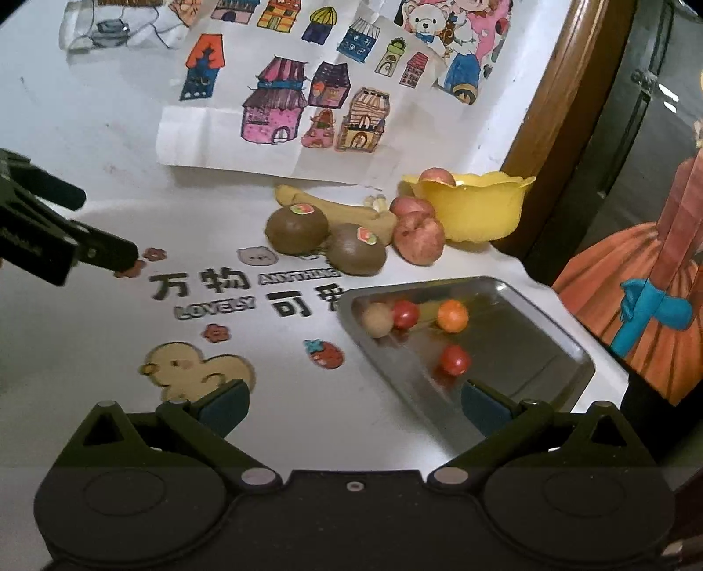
Determine the physical width of the red apple near (418, 234). No need to be exact. Say it as you would aloud.
Six centimetres.
At what distance from the camera does the red apple near (418, 234) appear? No need to be exact. Say it as you would aloud.
Thirty-six centimetres.
Tell me the distance from the viewpoint to the banana near (382, 222). No need to be exact. Say it as you would aloud.
Thirty-nine centimetres.
